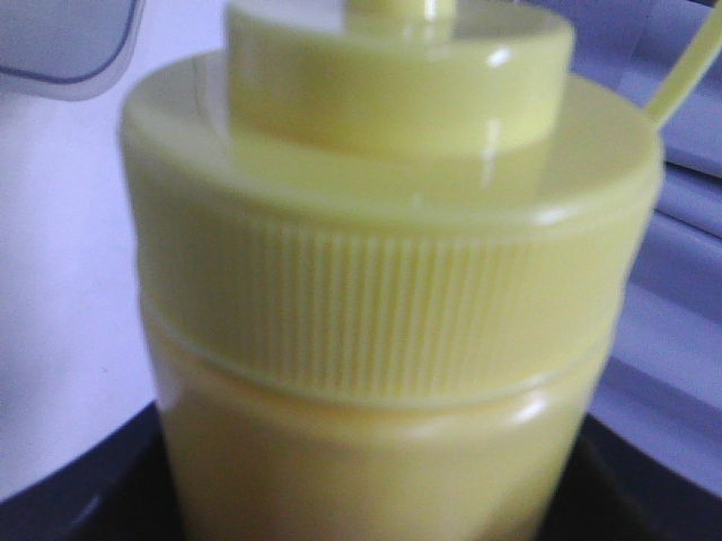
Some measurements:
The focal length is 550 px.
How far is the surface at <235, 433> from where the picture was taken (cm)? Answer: 6.3 centimeters
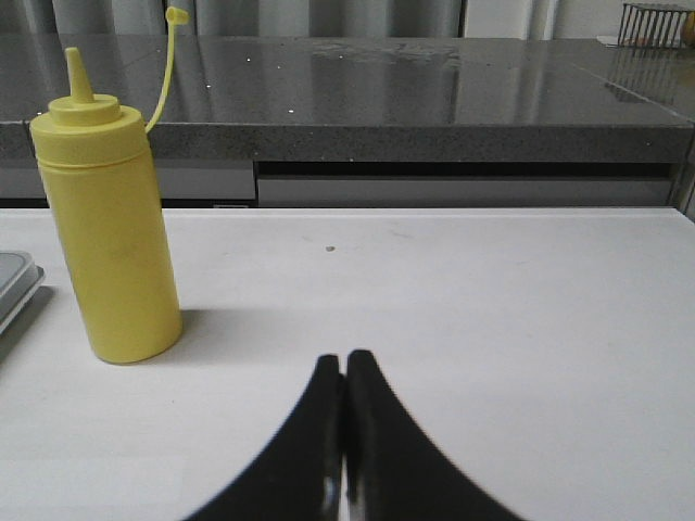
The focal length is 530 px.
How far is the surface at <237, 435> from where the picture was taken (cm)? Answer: 31.8 centimeters
